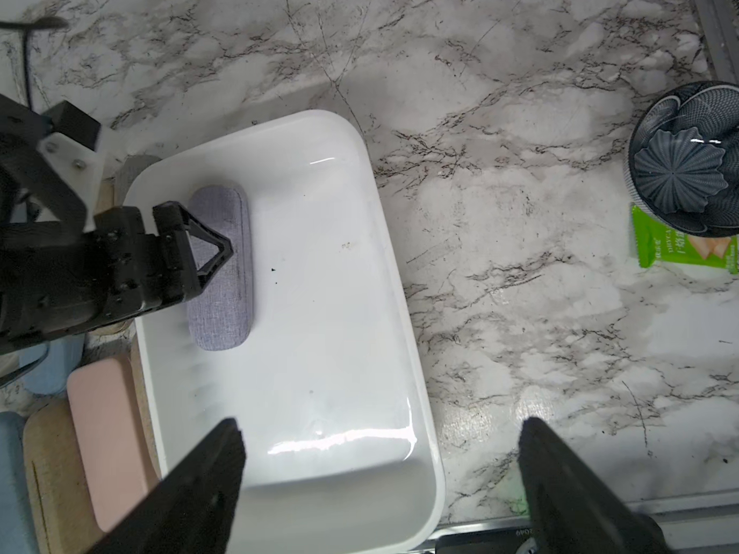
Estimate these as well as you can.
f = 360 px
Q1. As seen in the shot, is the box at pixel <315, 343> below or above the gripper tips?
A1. Above.

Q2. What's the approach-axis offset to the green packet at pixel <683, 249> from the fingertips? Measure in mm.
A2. 224 millimetres.

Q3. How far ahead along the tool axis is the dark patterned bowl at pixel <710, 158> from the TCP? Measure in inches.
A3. 10.1 inches.

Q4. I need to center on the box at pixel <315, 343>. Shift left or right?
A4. Left.

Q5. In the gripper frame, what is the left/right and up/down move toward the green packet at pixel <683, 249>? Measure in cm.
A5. 26.5 centimetres right, 6.2 centimetres down.

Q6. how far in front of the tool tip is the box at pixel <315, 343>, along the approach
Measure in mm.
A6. 231 millimetres.

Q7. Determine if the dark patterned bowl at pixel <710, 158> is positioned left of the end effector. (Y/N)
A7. N.

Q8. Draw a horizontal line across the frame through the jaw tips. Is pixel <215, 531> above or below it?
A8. Below.

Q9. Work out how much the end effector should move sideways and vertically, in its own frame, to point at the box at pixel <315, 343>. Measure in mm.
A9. 74 millimetres left, 170 millimetres down.

